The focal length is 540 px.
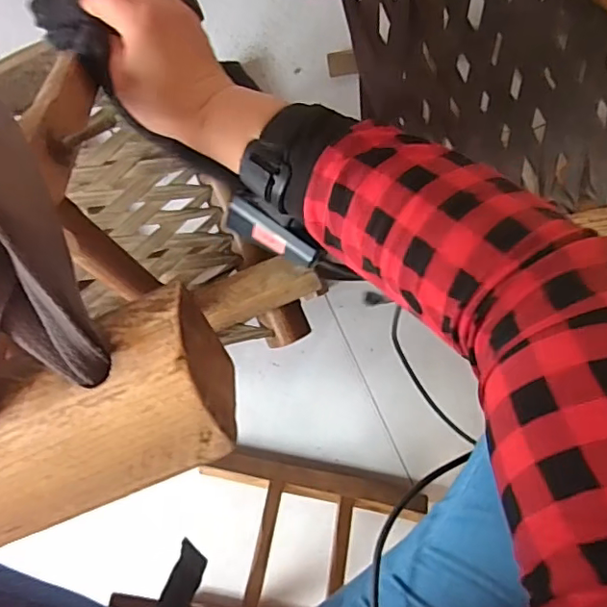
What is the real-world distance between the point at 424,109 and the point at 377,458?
500 mm

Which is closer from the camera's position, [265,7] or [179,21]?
[179,21]

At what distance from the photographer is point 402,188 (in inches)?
9.94

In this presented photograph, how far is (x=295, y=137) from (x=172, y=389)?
0.675 feet

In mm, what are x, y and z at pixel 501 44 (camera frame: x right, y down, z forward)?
(150, -197, 397)

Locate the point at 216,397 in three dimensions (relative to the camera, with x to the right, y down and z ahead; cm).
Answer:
(-1.8, 1.9, 11.1)

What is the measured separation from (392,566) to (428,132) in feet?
1.018

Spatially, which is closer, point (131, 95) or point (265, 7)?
point (131, 95)

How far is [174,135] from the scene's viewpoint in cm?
32.9

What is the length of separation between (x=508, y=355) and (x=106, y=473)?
0.159 meters

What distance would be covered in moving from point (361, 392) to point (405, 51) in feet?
1.542

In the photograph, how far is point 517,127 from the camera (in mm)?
405

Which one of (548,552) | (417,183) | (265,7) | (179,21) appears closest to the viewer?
(548,552)

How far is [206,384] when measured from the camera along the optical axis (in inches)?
4.27

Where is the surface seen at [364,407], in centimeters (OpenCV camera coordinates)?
(8.3, 14.0, 75.1)

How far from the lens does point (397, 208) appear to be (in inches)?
9.94

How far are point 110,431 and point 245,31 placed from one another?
27.23 inches

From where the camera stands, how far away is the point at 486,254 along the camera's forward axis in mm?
225

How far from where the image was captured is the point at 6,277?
0.109 meters

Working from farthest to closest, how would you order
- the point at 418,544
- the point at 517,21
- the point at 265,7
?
1. the point at 265,7
2. the point at 517,21
3. the point at 418,544

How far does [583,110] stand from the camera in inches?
15.65

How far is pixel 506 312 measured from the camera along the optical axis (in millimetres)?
220

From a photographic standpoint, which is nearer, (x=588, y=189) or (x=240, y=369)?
(x=588, y=189)
